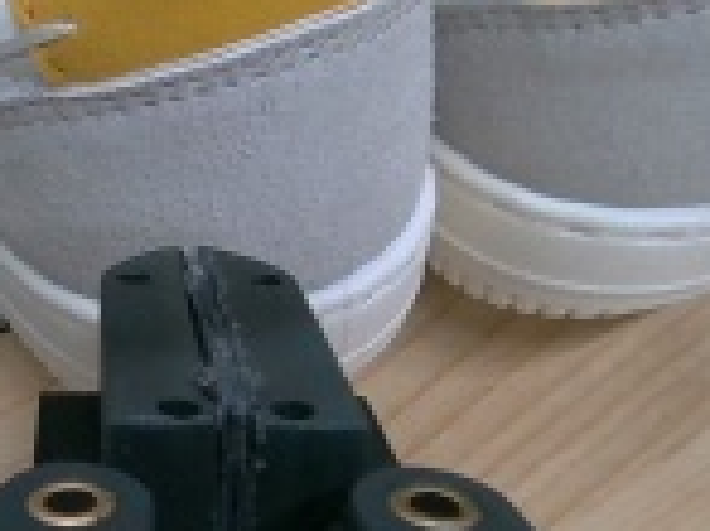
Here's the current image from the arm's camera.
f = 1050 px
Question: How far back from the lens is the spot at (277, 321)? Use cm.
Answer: 9 centimetres

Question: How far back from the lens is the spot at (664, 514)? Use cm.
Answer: 17 centimetres

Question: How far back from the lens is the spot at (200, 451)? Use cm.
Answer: 8 centimetres

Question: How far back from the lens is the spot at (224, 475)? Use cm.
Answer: 8 centimetres

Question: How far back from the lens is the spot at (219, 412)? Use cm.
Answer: 8 centimetres

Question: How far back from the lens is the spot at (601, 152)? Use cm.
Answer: 15 centimetres

